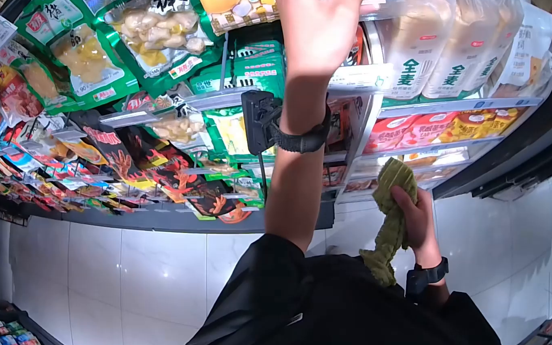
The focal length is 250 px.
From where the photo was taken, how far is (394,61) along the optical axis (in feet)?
1.223

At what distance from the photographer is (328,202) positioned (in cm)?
143.7

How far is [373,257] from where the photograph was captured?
0.378 metres

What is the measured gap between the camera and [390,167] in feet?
1.281

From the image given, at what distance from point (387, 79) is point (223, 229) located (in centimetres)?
142.0

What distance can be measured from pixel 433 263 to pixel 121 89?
622mm

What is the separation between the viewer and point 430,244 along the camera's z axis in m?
0.356

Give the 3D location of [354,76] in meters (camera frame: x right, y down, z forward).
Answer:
(0.100, -0.115, 0.282)

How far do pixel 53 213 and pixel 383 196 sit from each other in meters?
2.696

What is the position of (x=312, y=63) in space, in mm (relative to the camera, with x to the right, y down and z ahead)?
(31, -85, 182)

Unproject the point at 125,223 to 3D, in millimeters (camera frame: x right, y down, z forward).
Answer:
(-1166, 432, 1685)

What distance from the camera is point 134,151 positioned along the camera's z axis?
56.2 cm

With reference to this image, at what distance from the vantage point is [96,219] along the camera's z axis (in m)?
1.667

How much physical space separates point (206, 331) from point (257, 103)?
0.883ft

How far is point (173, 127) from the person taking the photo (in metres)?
0.512

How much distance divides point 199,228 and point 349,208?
3.382 ft

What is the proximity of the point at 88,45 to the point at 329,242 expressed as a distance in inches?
65.25

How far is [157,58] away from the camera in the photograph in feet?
1.047
